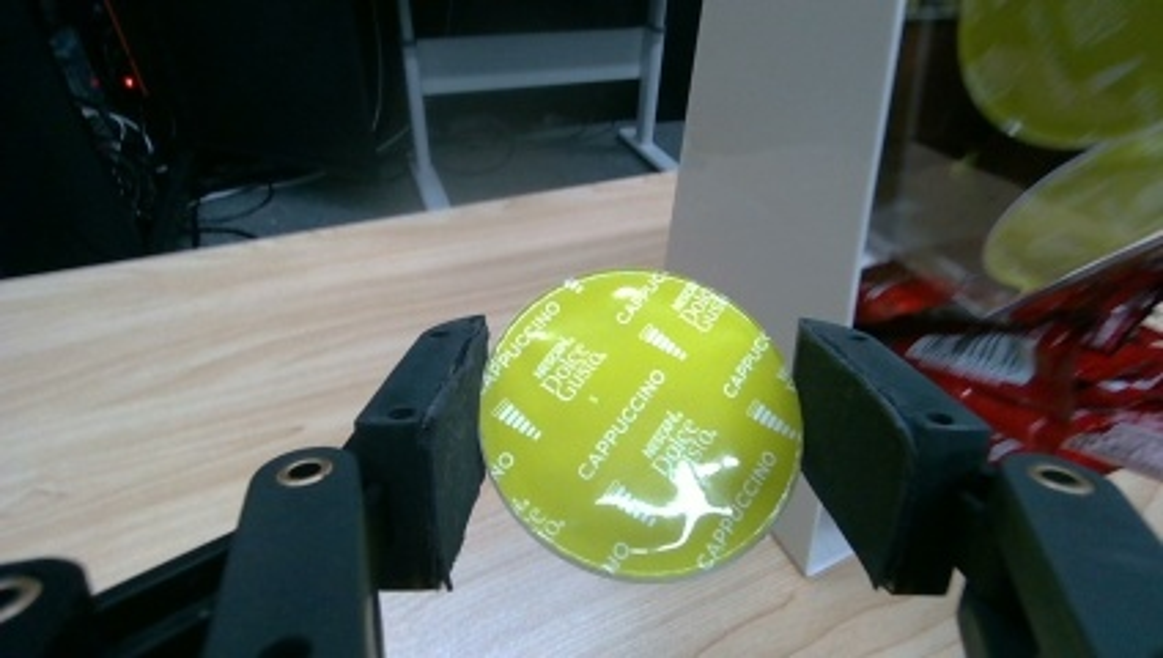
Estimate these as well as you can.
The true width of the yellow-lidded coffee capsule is 4.5 cm.
